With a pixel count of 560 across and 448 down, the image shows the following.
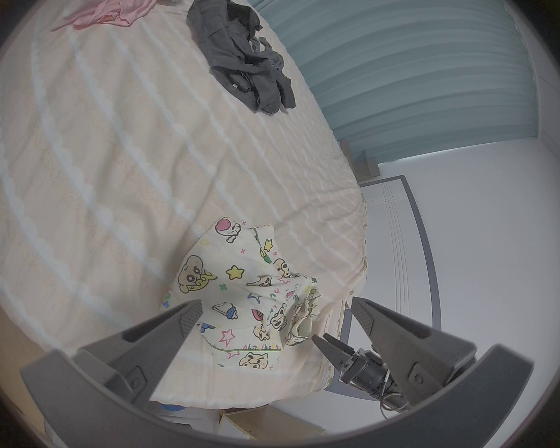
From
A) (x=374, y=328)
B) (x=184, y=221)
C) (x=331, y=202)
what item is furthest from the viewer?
(x=331, y=202)

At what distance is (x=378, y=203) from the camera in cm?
108.7

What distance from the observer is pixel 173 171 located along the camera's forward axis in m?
0.185

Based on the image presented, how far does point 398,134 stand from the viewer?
3.783 feet

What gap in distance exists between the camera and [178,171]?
19.0 centimetres

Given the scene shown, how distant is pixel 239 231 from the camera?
21.9cm

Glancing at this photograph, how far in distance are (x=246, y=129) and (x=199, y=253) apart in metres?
0.278

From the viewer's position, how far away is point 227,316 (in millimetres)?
179

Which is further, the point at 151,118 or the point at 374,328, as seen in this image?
the point at 151,118

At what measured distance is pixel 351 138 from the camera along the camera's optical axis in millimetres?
1383

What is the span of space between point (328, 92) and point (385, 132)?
63.9 centimetres

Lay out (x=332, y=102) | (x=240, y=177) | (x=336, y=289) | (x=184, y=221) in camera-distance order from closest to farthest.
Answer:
(x=184, y=221)
(x=240, y=177)
(x=336, y=289)
(x=332, y=102)

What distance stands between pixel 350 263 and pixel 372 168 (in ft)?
3.964

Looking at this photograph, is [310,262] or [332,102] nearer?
[310,262]

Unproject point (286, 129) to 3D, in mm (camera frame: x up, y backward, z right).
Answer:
(303, -471, 23)

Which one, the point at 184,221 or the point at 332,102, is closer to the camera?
the point at 184,221

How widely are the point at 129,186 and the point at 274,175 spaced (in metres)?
0.294

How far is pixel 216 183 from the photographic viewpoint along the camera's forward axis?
24.0 cm

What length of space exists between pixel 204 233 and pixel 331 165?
0.754 meters

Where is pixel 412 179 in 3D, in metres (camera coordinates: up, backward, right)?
(0.362, -1.063, 1.093)

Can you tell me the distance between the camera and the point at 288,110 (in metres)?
0.518

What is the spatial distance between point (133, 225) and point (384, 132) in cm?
177.3

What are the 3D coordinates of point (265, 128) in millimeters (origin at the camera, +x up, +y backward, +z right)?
(246, -374, -38)
